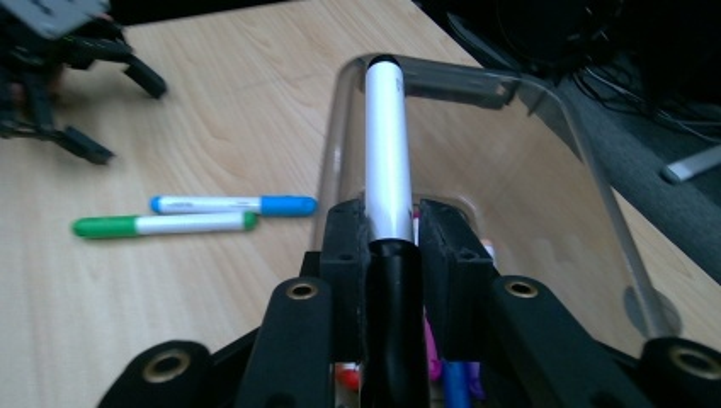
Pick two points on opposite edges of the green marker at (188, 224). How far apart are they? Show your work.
Actual span ≈ 13.3 cm
Edges: (74, 228), (255, 222)
Span in the image = √((255 - 74)² + (228 - 222)²) = 181 px
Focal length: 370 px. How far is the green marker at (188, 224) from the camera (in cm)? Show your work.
Depth = focal length · actual span / span in the image = 370 · 13.3 / 181 = 27.2 cm
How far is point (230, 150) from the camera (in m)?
0.356
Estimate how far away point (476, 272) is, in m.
0.077
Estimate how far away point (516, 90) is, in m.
0.269
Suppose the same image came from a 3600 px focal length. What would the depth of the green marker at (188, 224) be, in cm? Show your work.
Depth = focal length · actual span / span in the image = 3600 · 13.3 / 181 = 264.5 cm
